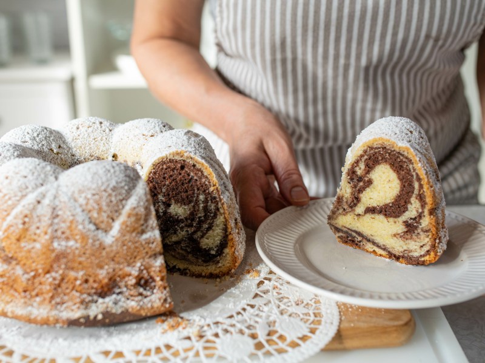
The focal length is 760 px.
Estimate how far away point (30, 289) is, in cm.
50.0
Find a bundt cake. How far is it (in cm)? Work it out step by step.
Pixel: (391, 195)
Edges: (382, 118), (399, 261)
Apparent span = sqrt((399 - 382)**2 + (261 - 118)**2) = 144 px
True span ~ 11.2 cm
Distance from the camera = focal length * true span / apparent span = 760 * 11.2 / 144 = 59.1 cm
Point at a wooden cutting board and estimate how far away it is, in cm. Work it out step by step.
Pixel: (371, 328)
Edges: (337, 331), (414, 324)
Apparent span = sqrt((414 - 337)**2 + (331 - 324)**2) = 77 px
True span ~ 5.3 cm
Distance from the camera = focal length * true span / apparent span = 760 * 5.3 / 77 = 52.3 cm
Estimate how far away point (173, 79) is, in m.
0.787
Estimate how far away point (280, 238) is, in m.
0.594
